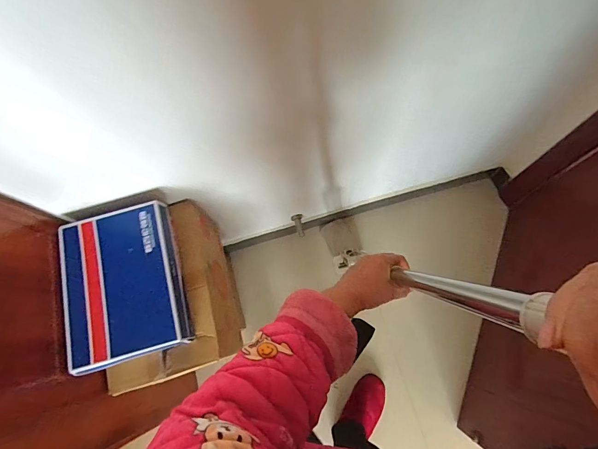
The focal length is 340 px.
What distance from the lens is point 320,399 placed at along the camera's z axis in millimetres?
363

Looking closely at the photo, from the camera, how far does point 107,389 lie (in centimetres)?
75.2

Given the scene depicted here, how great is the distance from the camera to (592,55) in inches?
32.60

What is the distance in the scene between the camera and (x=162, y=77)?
0.802 metres

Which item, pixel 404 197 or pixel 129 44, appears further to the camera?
pixel 404 197

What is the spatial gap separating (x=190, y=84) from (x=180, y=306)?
535mm

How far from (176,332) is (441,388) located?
2.905 feet

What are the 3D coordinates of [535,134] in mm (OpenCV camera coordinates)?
(744, -282, 1068)

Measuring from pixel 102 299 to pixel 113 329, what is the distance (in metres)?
0.066

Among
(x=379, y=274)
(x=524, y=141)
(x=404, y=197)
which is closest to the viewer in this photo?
(x=379, y=274)

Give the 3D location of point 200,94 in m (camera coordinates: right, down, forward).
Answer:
(-0.250, -0.328, 0.860)

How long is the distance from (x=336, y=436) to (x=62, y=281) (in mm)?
881

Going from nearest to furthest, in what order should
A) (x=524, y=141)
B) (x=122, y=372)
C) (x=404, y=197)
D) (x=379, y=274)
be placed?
(x=379, y=274) < (x=122, y=372) < (x=524, y=141) < (x=404, y=197)

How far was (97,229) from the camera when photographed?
2.423 ft

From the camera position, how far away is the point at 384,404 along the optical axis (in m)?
1.155

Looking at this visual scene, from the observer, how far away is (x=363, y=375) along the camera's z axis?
1196 millimetres

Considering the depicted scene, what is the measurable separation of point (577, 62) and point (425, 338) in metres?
0.900

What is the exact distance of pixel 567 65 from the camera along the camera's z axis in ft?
2.912

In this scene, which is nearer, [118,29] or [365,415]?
[118,29]

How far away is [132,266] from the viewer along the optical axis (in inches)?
28.18

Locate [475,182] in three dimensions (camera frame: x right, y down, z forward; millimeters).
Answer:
(687, -163, 1324)

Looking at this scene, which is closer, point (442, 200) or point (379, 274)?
point (379, 274)

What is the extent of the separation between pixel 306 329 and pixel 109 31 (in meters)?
0.709
